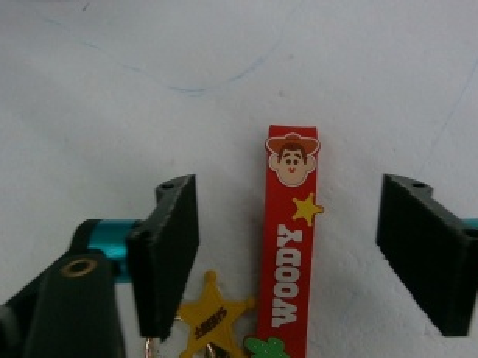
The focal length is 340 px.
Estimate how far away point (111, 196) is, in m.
0.122
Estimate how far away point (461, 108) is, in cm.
12.6
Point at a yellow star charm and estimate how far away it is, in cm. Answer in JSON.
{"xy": [210, 315], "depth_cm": 11.1}
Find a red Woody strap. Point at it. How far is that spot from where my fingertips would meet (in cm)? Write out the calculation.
Where the fingertips would meet: at (280, 206), depth ≈ 11.2 cm
Red Woody strap: at (277, 346), depth ≈ 10.7 cm
Forward = object depth - fingertip depth = 10.7 - 11.2 = -0.5 cm
Right of the fingertips ≈ -0.1 cm
Down from the fingertips ≈ 4.4 cm
Straight-line distance = √(forward² + right² + down²) = √((-0.5)² + (-0.1)² + 4.4²) = 4.4 cm
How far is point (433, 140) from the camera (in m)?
0.124
